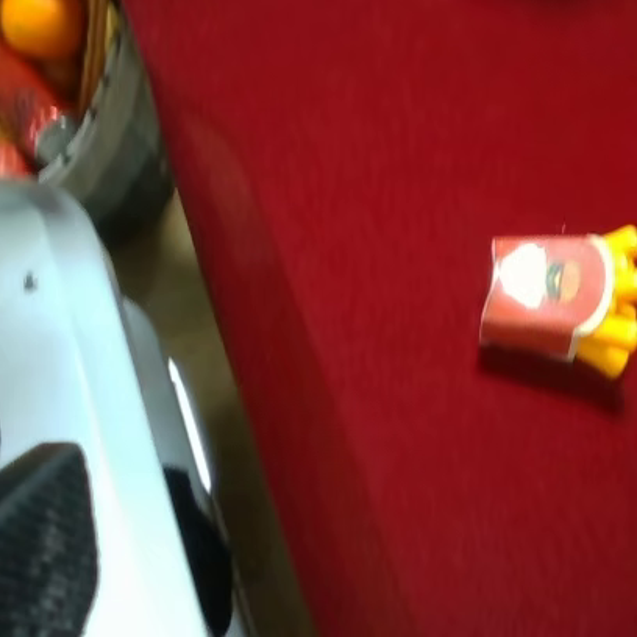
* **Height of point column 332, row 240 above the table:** 0.0 inches
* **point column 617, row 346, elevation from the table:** 1.1 inches
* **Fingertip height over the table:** 9.6 inches
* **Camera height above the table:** 14.3 inches
